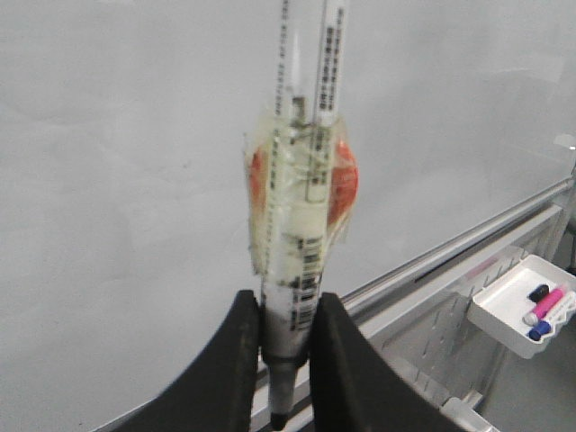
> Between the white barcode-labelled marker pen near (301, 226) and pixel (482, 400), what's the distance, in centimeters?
87.0 centimeters
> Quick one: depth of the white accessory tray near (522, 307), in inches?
22.4 inches
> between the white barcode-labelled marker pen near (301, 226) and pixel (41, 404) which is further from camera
Pixel (41, 404)
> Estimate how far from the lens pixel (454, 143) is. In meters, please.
0.332 meters
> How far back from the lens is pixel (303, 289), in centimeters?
9.3 centimeters
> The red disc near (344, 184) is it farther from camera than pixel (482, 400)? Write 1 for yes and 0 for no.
0
